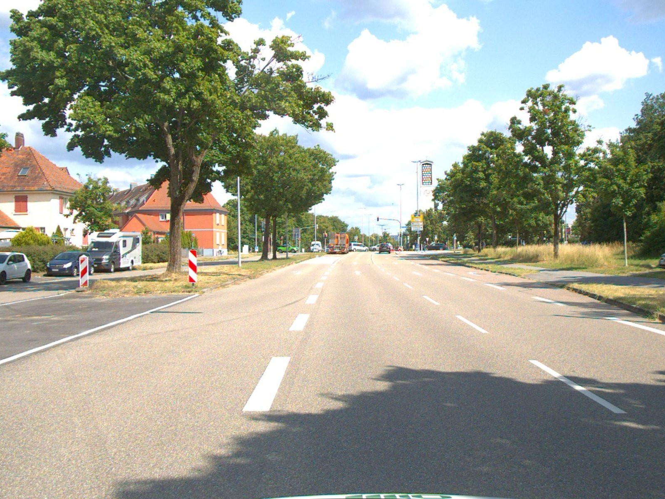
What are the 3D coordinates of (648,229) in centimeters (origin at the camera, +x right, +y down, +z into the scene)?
(2730, -163, 5679)

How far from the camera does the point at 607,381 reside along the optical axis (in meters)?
7.71

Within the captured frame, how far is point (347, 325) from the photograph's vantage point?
12.9m

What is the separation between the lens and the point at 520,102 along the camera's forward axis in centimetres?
5105

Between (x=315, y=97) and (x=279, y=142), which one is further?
(x=279, y=142)

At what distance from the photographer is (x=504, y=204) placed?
6171 cm

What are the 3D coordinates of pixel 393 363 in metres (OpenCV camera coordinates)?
(0.79, 1.40, 8.63)

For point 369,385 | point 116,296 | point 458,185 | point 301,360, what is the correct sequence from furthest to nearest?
point 458,185 > point 116,296 > point 301,360 > point 369,385

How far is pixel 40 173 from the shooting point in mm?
61570

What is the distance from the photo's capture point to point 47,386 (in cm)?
732

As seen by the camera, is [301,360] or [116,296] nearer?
[301,360]

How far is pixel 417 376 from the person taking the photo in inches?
309

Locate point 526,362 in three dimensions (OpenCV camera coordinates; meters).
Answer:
(2.59, 1.44, 8.86)

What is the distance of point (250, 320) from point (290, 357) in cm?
464

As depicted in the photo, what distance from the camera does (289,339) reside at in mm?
10781

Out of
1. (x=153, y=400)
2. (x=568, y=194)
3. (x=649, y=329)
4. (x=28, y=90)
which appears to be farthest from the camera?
(x=568, y=194)

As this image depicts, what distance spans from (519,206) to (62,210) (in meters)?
40.1

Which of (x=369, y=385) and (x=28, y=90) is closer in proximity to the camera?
(x=369, y=385)

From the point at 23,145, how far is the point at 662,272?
57576 mm

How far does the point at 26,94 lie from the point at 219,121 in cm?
851

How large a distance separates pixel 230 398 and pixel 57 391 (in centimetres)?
185

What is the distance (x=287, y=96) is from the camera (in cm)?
3058

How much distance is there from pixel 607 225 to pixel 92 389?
252 ft
